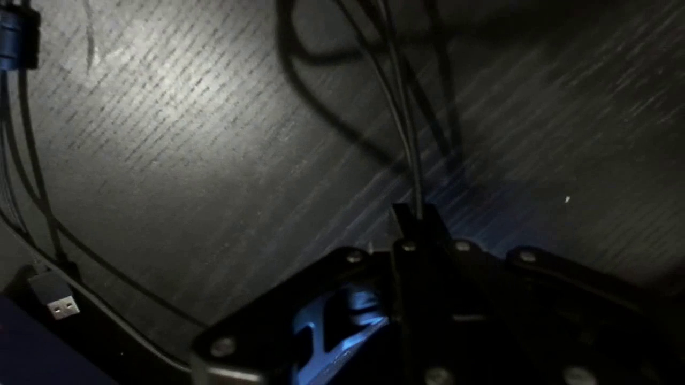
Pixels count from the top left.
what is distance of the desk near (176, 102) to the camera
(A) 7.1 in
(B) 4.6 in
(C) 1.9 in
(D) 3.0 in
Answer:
(A)
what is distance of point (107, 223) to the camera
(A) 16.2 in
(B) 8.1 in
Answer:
(B)
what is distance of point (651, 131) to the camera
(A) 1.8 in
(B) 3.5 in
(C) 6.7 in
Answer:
(C)
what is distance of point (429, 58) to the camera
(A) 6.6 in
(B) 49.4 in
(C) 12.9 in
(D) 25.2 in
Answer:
(A)
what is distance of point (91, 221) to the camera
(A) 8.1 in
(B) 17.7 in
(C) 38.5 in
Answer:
(A)
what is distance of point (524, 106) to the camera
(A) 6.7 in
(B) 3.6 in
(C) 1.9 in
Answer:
(A)
